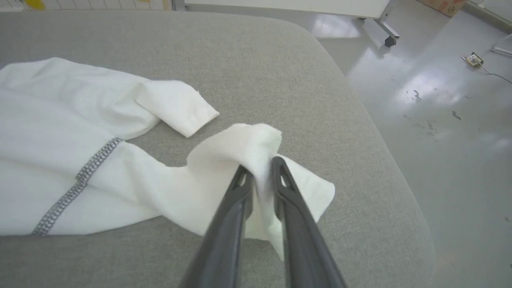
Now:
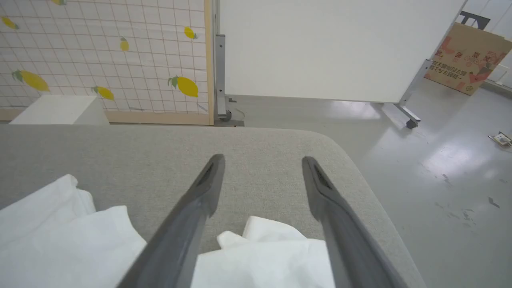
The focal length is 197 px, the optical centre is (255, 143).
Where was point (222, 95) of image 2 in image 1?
[180, 4]
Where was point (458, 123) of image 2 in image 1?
[435, 43]
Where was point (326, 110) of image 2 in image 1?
[304, 27]
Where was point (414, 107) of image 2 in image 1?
[395, 24]
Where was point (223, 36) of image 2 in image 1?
out of view
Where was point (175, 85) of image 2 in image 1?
out of view
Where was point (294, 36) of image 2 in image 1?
out of view
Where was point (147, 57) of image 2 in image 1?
out of view
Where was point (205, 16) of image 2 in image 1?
out of view
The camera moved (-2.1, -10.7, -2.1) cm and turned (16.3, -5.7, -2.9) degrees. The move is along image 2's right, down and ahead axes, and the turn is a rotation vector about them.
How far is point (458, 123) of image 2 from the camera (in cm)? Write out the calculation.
In image 1: (435, 43)
Lens distortion: too large to triangulate
Depth ≈ 134.2 cm
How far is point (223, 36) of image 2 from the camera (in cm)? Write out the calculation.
In image 1: out of view, so can't triangulate
Depth ≈ 85.6 cm
